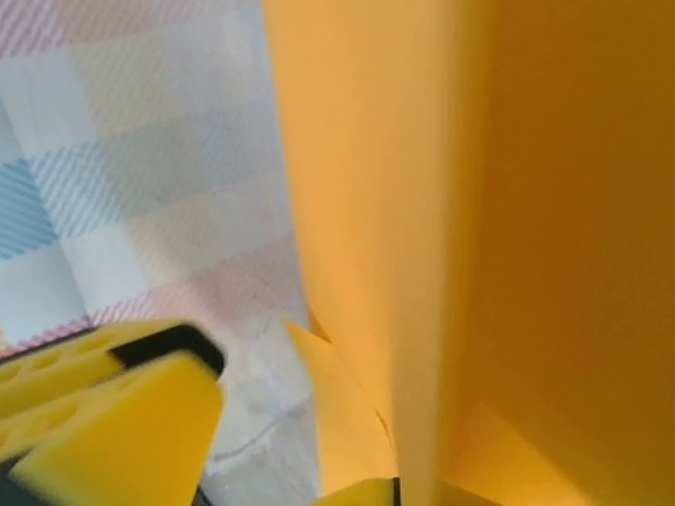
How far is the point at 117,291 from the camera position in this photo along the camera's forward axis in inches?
16.51

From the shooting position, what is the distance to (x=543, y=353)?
8.1 centimetres

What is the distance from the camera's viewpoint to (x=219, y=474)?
1.180ft

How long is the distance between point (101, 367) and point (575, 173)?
127 millimetres

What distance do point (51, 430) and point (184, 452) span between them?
2.5 cm

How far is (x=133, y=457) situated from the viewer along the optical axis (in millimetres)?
122

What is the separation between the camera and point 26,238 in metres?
0.610

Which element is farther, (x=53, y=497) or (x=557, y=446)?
(x=53, y=497)

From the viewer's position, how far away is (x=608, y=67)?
6.0 centimetres

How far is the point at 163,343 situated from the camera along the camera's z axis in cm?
15.8

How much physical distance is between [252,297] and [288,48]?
0.089 m

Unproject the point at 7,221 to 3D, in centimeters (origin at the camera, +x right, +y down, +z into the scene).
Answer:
(-29.9, -2.8, 59.7)

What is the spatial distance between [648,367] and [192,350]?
11.6cm

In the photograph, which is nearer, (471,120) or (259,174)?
(471,120)

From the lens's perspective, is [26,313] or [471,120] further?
[26,313]

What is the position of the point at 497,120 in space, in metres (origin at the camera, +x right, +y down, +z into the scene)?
(0.019, -0.016, 0.073)

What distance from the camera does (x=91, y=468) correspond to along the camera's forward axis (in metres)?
0.116

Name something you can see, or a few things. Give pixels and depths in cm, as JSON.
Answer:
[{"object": "paper", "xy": [608, 177], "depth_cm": 6.4}]
